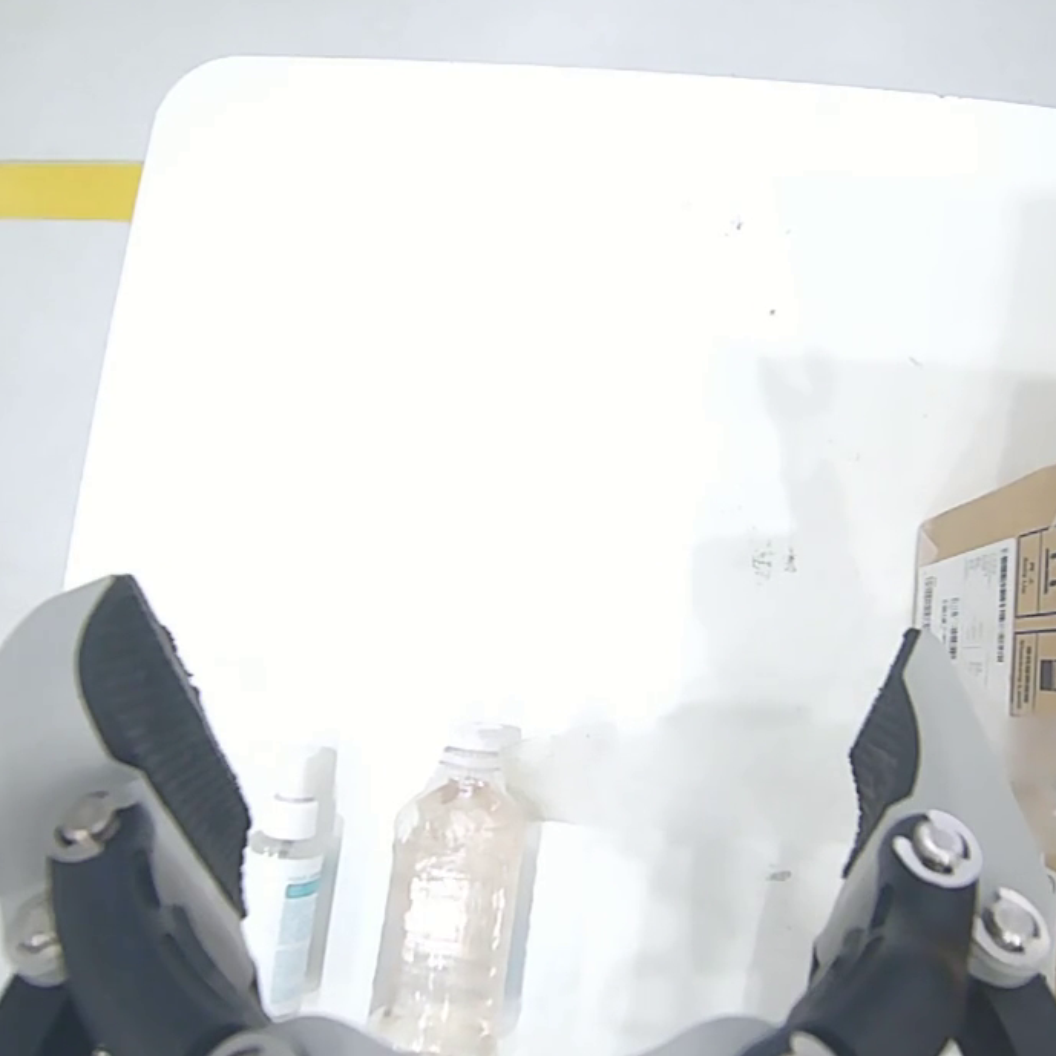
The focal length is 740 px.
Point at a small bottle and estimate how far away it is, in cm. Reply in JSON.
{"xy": [459, 837], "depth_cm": 37.6}
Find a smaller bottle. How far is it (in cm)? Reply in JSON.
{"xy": [282, 848], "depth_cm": 37.8}
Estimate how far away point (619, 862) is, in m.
0.392
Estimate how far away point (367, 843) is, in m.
0.406
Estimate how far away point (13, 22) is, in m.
1.166
